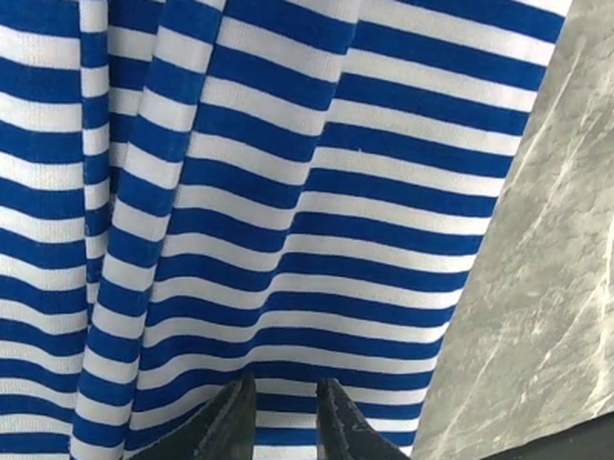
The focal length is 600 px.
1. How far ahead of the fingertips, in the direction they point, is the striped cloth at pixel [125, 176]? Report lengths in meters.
0.010 metres
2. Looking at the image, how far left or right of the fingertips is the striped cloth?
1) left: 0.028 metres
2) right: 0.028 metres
1
